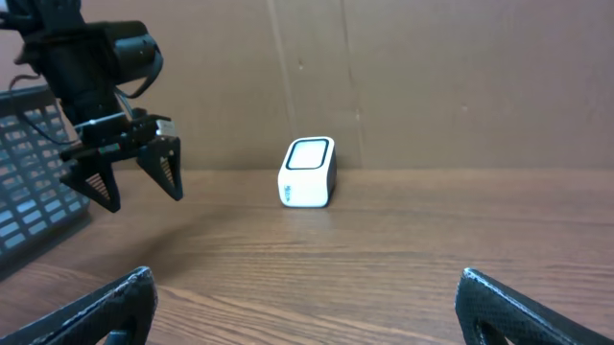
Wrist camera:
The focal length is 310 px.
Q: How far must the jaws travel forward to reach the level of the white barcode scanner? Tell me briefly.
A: To be level with the white barcode scanner, the gripper must still advance 41 centimetres.
